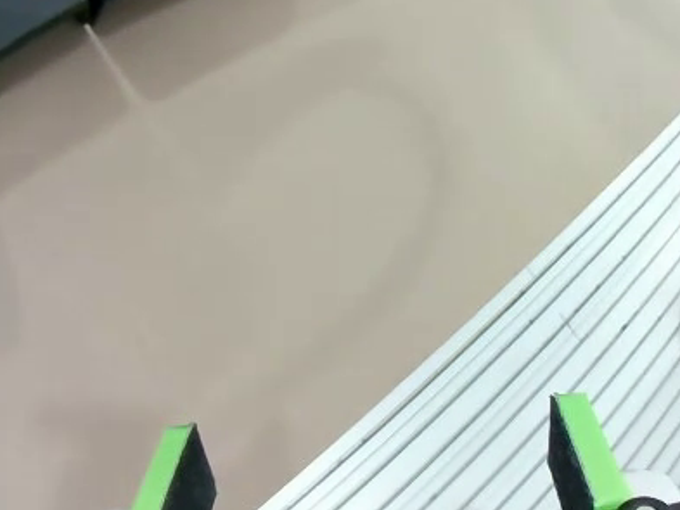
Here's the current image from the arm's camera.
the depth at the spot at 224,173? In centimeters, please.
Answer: 45.1 cm.
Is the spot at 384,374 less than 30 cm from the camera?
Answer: No.
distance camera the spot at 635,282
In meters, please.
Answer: 0.716 m.
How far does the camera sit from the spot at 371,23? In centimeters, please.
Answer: 51.8 cm.
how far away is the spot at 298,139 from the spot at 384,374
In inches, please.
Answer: 7.4 in.
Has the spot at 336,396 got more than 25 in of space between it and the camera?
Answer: No.
